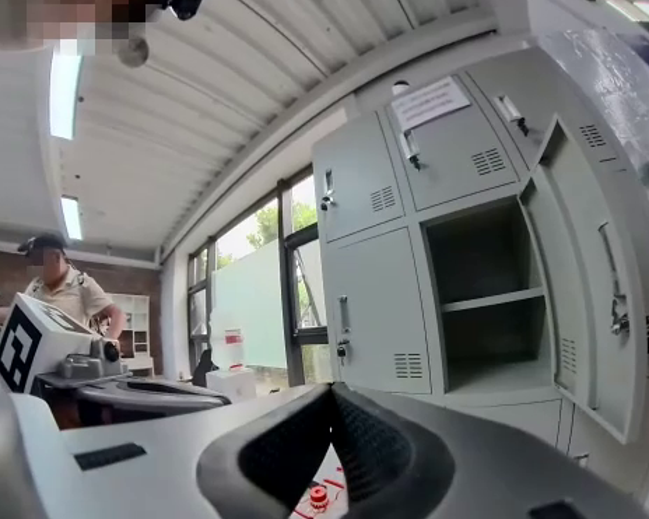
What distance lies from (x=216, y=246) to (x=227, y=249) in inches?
15.48

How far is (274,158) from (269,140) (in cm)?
16.6

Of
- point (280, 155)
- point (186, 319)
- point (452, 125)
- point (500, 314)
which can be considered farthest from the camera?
point (186, 319)

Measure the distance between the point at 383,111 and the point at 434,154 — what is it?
10.55 inches

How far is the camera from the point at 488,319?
0.632 metres

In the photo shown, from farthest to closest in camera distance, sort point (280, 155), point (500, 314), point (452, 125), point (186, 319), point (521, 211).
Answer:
point (186, 319), point (280, 155), point (500, 314), point (452, 125), point (521, 211)

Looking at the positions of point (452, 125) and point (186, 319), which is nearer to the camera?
point (452, 125)

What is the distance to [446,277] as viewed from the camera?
28.86 inches

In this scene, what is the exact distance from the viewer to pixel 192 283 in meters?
3.426

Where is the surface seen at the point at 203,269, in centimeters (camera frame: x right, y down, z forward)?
(-197.4, 13.7, 320.4)

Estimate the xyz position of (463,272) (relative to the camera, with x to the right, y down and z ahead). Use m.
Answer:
(0.519, 0.040, 0.697)

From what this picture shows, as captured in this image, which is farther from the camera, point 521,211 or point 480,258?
point 480,258

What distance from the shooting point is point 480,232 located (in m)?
0.595

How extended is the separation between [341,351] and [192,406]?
0.494 meters

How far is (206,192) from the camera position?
7.966 ft

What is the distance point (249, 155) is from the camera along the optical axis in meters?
1.857

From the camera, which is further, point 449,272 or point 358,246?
point 449,272

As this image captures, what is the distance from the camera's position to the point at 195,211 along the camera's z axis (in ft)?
8.586

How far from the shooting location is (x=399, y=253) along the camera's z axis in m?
0.519

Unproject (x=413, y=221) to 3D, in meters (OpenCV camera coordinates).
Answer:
(0.225, -0.099, 0.510)

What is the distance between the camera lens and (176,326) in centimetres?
307.1

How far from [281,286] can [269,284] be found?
0.967 feet

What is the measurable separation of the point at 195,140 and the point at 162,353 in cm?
382.8
